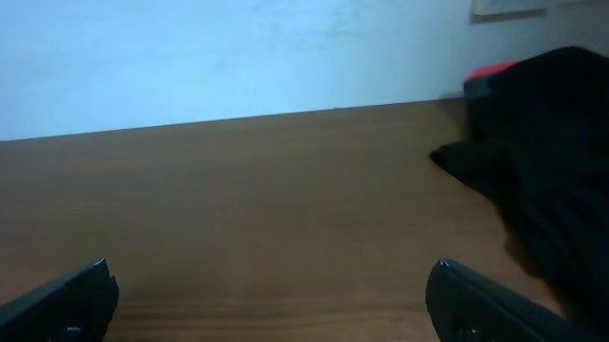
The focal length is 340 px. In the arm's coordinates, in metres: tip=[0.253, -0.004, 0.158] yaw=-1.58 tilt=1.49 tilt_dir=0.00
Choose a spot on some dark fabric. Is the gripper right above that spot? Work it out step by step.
Dark fabric: pixel (530, 159)
Going straight down, the gripper lands: below the image
Error right in the image ~ 0.253 m
Error up in the image ~ 0.233 m
Image right, in the arm's axes = (cos(yaw), sin(yaw)) = (cos(-1.58), sin(-1.58)) = (-0.009, -1.000)
Image up, in the arm's axes = (-sin(yaw), cos(yaw)) = (1.000, -0.009)
Move = error right * image right + error up * image up = 0.253 * (-0.009, -1.000) + 0.233 * (1.000, -0.009) = (0.231, -0.255) m
Goal = tip + move = (0.253, -0.004) + (0.231, -0.255) = (0.484, -0.259) m
Length of the move = sqrt(0.231**2 + (-0.255)**2) = 0.344 m
Lined up (within 0.02 m)? 0.344 >= 0.02, so no
